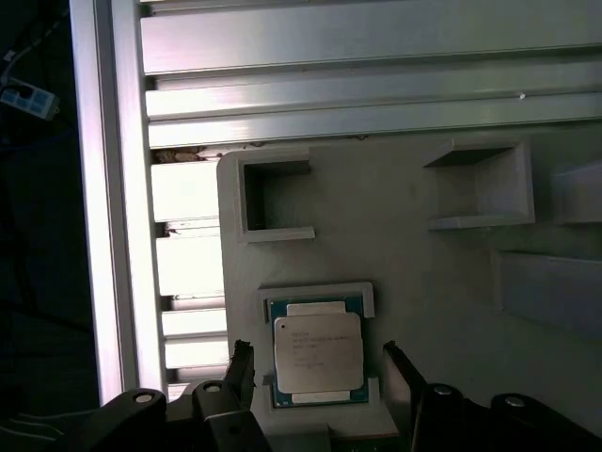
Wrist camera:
Of the point at 21,336 and the grey holder at 404,254, which is a longer way from the camera?
the point at 21,336
Of the ribbed aluminium table at 330,56 and the point at 33,175, which is a longer way from the camera?
the point at 33,175
Of the point at 23,427 and the point at 535,124, which is a longer way from the camera?
the point at 23,427
